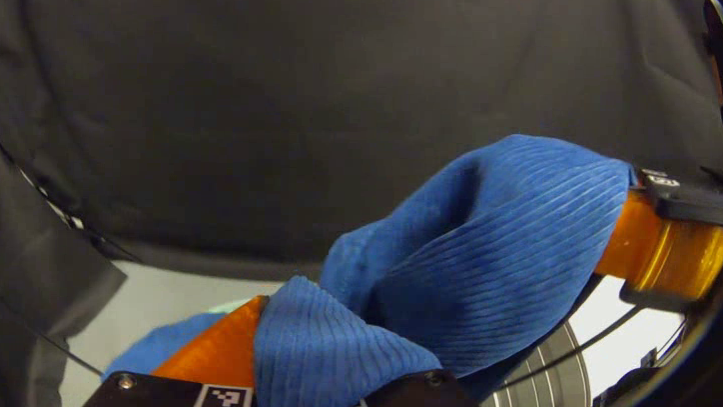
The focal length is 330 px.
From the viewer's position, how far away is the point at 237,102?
0.601 meters

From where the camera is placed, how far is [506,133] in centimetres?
83.3

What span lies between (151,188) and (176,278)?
0.379 metres

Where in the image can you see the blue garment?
(490,251)

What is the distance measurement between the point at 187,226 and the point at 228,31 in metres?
0.620

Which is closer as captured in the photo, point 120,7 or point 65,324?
point 120,7

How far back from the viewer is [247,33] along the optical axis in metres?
0.500

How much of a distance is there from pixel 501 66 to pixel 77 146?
111.2 cm

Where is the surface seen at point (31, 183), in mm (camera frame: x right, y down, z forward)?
(-847, -14, 500)

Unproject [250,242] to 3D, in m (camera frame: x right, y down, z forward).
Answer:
(-0.330, 0.141, 0.922)

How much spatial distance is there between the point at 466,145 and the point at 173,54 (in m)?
0.786

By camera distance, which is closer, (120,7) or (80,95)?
(120,7)

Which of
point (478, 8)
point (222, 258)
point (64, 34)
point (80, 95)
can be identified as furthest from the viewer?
point (222, 258)

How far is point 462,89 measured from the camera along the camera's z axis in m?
0.737

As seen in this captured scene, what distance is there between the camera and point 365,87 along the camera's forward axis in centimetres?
66.7

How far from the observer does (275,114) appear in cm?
65.0

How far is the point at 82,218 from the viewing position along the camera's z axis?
2.277 feet

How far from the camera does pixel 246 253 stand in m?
0.956
